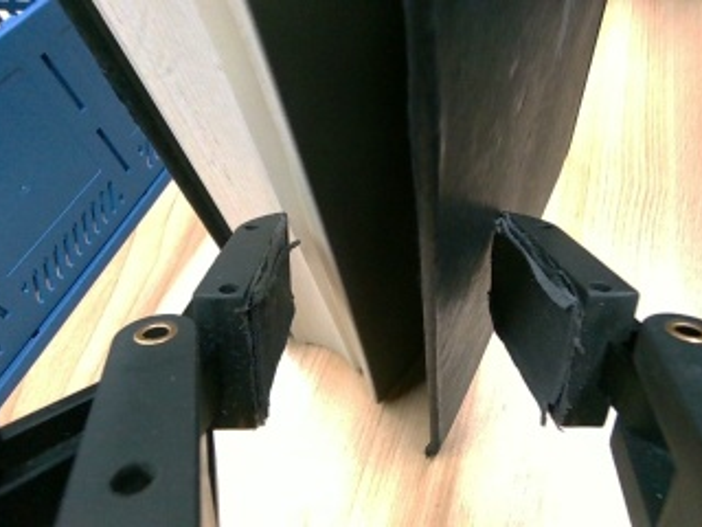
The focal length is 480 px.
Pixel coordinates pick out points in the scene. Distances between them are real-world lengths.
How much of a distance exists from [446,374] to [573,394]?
0.152 ft

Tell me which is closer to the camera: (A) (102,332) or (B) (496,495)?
(B) (496,495)

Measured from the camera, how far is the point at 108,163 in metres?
0.219

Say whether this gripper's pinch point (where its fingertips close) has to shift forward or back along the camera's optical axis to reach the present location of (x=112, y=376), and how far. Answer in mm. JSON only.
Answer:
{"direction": "back", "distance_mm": 45}

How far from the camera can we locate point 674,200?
7.47 inches

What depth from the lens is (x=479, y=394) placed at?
0.525 feet

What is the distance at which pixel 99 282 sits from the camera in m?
0.220

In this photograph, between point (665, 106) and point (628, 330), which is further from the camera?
point (665, 106)

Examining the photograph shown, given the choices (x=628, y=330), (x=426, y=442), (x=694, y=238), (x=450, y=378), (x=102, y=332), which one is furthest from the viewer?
(x=102, y=332)

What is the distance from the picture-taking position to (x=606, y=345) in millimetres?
73

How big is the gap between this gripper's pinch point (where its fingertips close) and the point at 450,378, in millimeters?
46

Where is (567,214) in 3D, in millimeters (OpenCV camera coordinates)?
(90, -21, 196)

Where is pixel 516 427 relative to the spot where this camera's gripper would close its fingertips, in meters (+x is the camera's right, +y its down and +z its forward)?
(0.047, 0.057, 0.044)

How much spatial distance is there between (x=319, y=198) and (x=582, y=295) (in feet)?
0.167

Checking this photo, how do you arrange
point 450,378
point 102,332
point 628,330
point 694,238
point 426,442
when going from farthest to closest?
point 102,332
point 694,238
point 426,442
point 450,378
point 628,330

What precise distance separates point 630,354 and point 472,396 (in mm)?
95

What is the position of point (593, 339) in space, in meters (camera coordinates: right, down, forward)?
(0.037, 0.012, 0.072)

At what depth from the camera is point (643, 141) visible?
0.690ft

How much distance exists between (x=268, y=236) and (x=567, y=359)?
0.188 feet

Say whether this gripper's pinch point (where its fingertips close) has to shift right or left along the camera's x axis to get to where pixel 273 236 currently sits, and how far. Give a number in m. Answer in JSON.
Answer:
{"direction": "left", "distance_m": 0.022}

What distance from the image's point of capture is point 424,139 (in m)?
0.071

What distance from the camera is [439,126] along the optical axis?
6.9 cm

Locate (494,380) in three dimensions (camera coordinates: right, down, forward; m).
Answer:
(0.049, 0.040, 0.161)

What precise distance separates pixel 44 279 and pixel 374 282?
155 mm

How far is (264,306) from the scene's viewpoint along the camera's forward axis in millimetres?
81

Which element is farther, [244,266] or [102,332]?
[102,332]

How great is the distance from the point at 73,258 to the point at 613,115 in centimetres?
25.7
